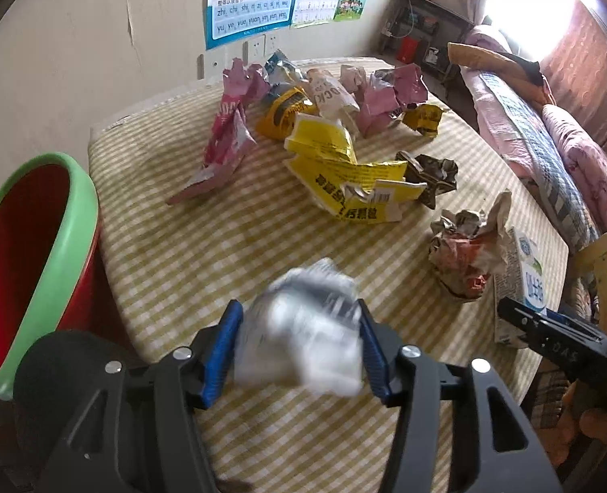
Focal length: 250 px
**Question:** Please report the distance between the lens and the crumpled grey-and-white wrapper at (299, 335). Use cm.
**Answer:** 8.4 centimetres.

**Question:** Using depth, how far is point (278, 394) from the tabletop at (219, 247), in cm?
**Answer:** 10.1 centimetres.

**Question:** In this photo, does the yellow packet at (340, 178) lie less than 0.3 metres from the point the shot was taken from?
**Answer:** Yes.

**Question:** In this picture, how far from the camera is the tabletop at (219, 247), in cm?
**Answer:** 15.8 centimetres.

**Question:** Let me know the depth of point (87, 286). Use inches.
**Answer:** 4.7 inches.

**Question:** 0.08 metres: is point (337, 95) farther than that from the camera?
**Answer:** Yes.

